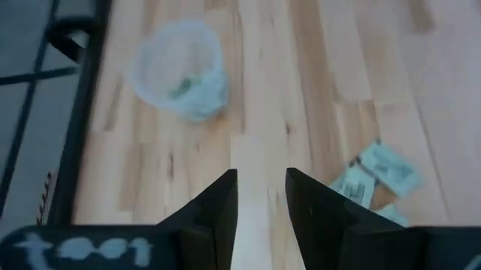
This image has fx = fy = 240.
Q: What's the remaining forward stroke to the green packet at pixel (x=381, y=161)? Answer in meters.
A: 0.140 m
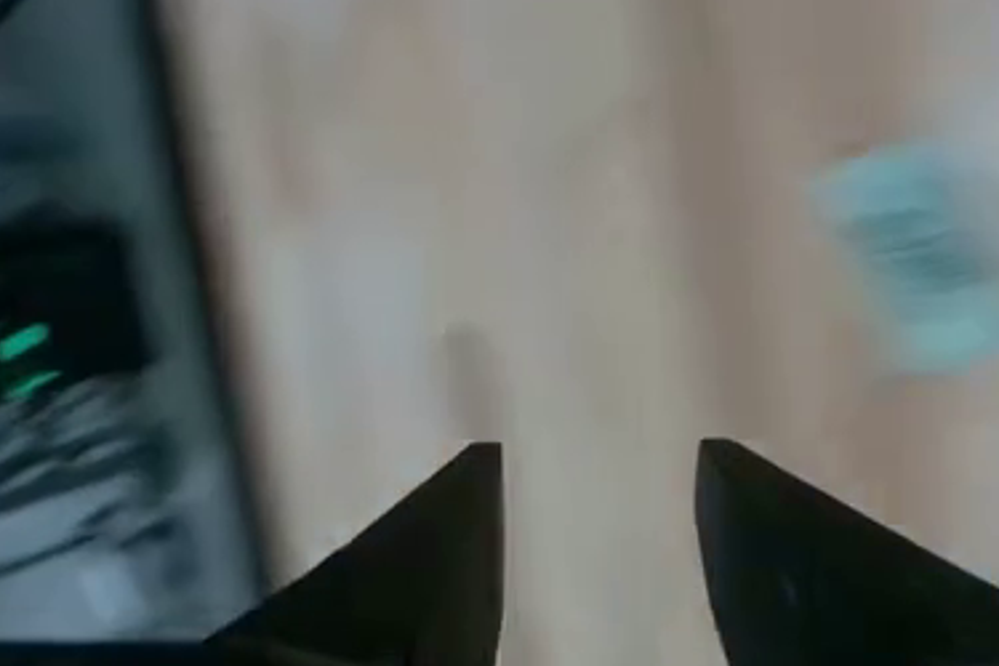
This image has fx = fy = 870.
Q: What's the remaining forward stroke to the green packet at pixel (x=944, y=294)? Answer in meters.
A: 0.114 m
